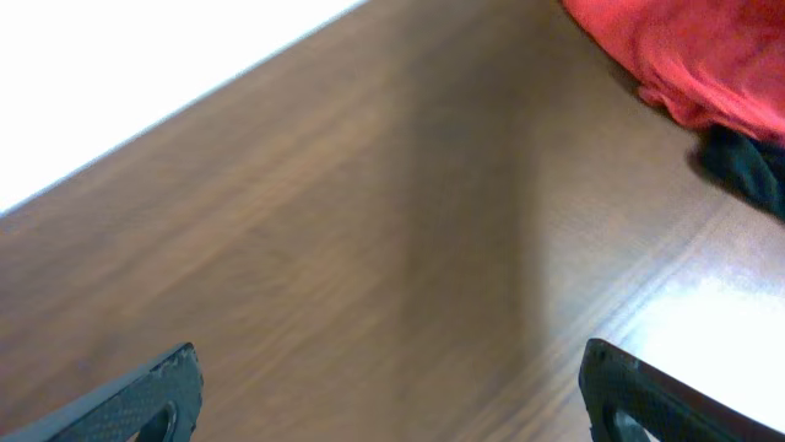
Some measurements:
Is the black garment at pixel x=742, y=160 within a radius of 20 in around the gripper fingertips?
yes

